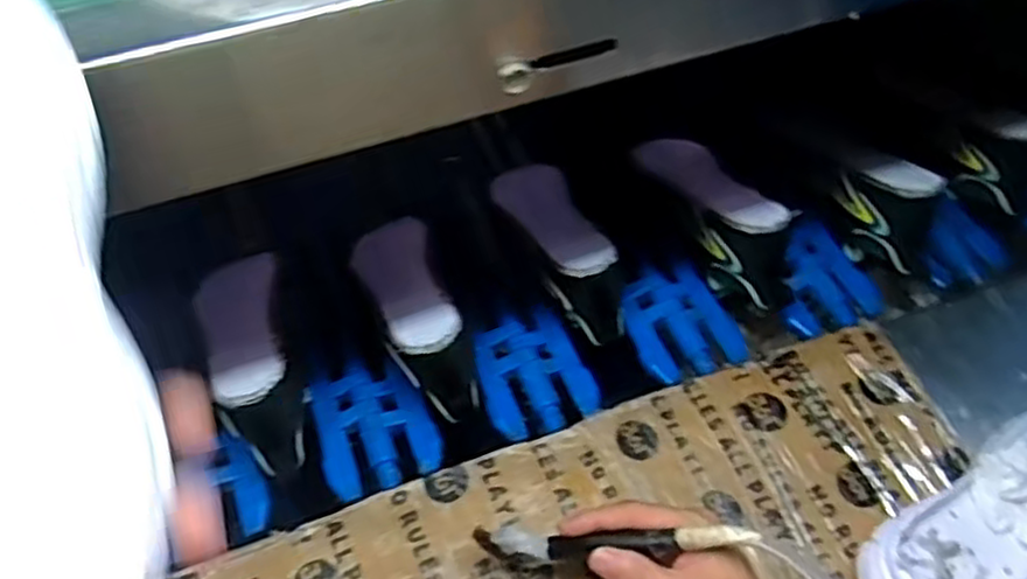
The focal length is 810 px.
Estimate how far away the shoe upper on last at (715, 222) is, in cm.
73.0
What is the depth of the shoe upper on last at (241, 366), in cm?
65.3
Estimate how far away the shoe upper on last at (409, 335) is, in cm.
69.5
